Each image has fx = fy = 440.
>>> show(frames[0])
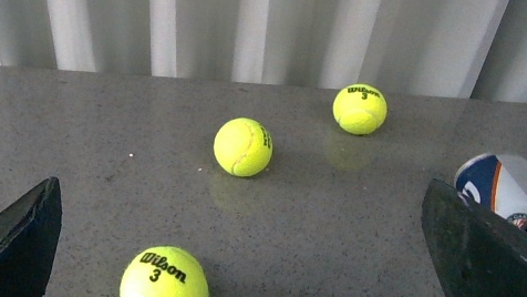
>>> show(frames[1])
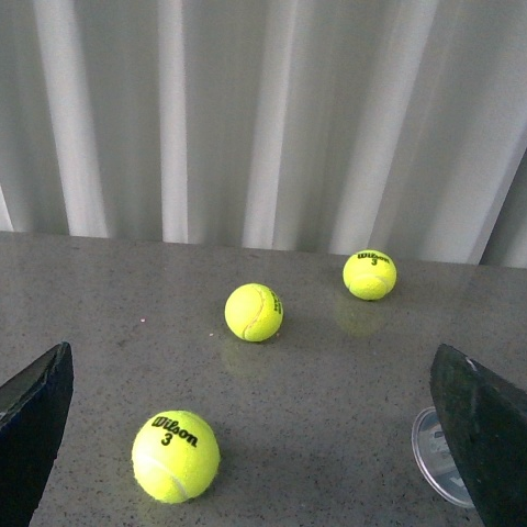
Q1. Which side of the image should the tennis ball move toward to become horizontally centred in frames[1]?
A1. right

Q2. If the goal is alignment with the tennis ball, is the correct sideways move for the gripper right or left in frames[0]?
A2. left

